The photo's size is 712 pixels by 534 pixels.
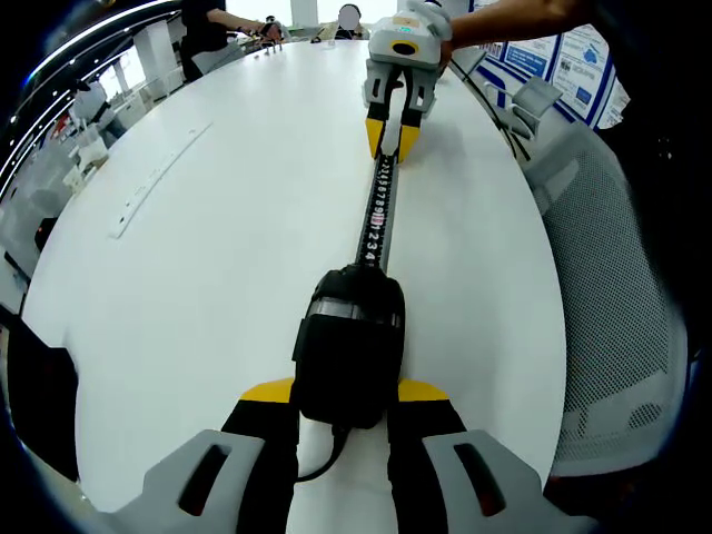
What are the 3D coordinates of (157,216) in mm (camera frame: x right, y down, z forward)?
(-269, -78, 242)

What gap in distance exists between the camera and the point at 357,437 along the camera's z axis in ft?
0.455

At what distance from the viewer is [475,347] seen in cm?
17.8

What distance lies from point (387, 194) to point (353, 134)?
15.2cm

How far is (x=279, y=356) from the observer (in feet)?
0.567

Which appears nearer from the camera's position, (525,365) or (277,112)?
(525,365)

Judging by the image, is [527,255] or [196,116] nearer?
[527,255]

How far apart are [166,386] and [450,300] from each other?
277 millimetres

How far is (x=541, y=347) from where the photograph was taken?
17.4cm

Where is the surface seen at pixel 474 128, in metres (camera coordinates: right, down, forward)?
(0.246, -0.282, 0.351)

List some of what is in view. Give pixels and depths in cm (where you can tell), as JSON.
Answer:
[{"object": "mesh chair", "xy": [606, 289]}, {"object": "case", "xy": [347, 342], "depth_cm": 8.3}]

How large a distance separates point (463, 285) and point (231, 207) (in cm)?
26.2

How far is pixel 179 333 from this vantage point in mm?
175

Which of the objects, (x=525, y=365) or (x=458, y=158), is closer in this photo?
(x=525, y=365)

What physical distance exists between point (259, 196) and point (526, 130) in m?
2.049

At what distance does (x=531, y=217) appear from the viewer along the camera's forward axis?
9.74 inches

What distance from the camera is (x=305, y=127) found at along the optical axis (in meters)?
0.326

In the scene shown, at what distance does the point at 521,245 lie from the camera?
0.743 feet
